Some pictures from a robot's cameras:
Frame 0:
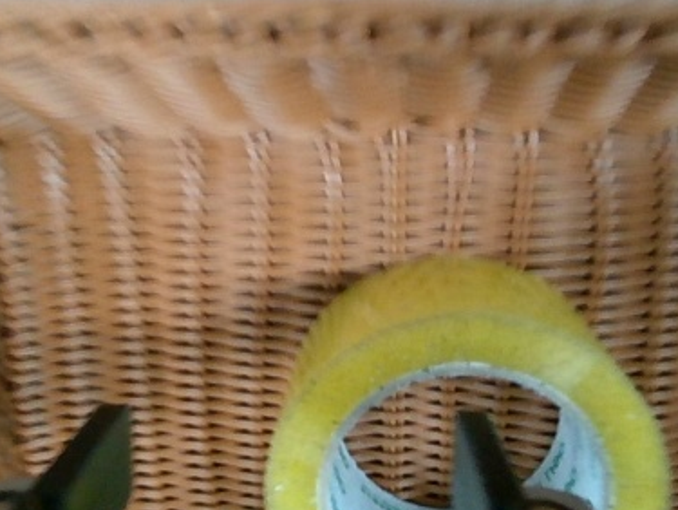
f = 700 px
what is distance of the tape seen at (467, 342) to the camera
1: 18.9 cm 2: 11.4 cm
1

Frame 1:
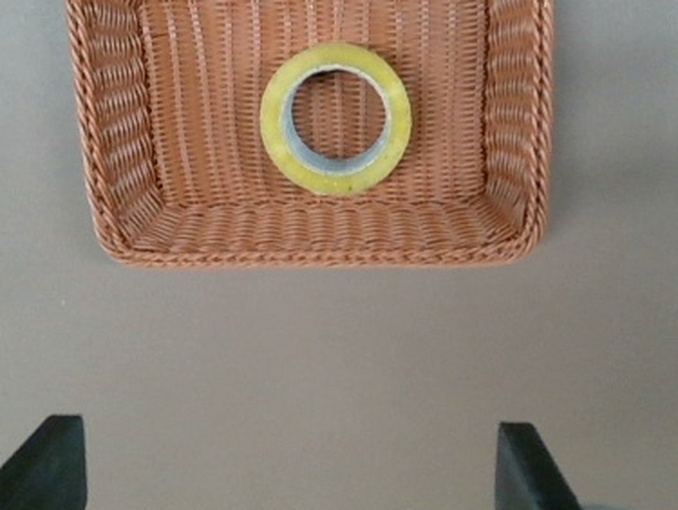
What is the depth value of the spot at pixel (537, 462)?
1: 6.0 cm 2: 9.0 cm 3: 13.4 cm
3

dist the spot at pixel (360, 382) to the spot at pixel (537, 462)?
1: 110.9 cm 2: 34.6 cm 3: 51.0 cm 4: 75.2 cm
3

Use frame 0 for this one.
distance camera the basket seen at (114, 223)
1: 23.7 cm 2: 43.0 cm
1

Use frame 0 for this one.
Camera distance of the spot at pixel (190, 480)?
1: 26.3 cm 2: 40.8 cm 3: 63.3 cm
1

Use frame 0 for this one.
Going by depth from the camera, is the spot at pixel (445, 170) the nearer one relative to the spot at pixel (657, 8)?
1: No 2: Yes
1

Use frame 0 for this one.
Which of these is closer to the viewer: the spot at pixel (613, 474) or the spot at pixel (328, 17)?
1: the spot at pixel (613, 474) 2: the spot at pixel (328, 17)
2

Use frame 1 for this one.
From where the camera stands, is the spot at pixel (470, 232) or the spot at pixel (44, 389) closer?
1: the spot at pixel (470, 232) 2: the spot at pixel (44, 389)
1

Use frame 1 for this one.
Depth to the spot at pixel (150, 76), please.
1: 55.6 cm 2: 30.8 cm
1

